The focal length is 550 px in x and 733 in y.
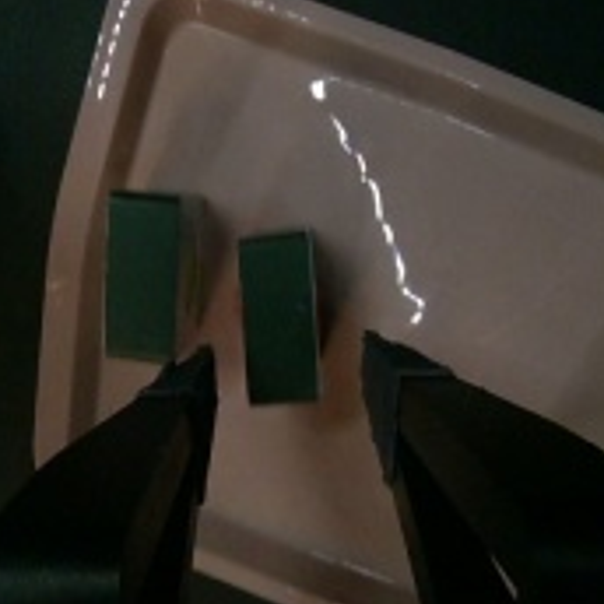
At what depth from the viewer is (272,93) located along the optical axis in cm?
18.2

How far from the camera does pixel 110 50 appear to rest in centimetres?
17.1

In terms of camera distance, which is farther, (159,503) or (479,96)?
(479,96)

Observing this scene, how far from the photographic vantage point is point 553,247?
0.188 meters

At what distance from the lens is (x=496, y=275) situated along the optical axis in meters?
0.188

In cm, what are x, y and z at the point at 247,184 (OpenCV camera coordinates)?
(-1.9, -3.0, 18.5)

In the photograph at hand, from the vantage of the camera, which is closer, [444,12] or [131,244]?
[131,244]

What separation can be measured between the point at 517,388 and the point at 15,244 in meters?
0.179

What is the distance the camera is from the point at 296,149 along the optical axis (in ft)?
0.602

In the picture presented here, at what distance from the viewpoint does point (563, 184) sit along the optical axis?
0.186 metres

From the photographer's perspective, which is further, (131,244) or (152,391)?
(131,244)

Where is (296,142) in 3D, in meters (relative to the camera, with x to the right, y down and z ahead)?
(-0.002, -0.040, 0.183)

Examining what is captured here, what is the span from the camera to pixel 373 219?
0.610 feet

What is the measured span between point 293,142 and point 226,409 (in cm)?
7.3

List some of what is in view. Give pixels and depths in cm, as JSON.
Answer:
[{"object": "pink tray", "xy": [510, 244], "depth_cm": 18.7}]

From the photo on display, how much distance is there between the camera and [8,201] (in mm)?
186

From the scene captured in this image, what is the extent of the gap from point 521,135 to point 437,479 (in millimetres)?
113

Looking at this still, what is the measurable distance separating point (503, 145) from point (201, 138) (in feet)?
0.327
